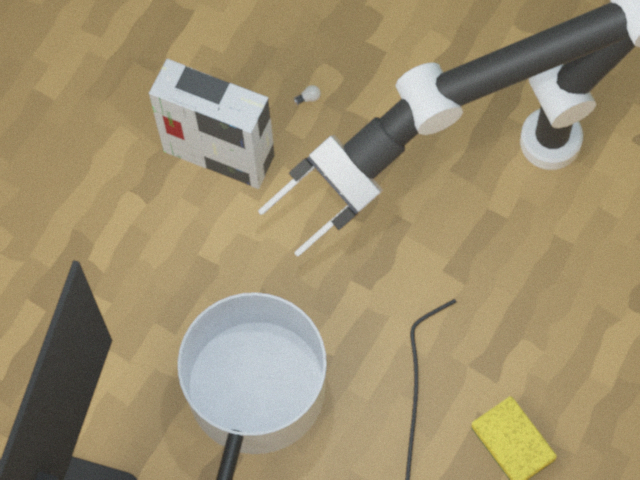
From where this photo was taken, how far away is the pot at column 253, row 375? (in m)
about 2.59m
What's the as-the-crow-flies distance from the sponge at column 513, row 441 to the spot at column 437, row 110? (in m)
about 0.47m
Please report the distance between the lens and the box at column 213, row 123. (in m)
about 2.53m
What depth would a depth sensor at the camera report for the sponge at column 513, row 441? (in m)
about 2.53m
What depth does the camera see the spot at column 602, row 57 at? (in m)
about 2.45m
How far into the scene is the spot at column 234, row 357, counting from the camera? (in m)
about 2.60m
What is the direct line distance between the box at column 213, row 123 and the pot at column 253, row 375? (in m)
about 0.36m
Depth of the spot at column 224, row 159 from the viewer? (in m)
about 2.64m
